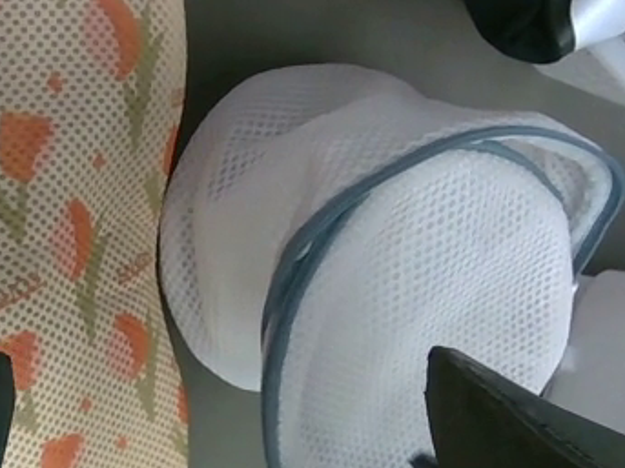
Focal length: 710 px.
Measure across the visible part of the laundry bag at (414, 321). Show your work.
Real span ≈ 17.0 cm
Endpoints: (162, 225), (550, 373)
Span in the image = √((550 − 162)² + (373 − 225)²) = 415 px
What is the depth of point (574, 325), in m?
0.477
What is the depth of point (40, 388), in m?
0.252
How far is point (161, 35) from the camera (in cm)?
25.5
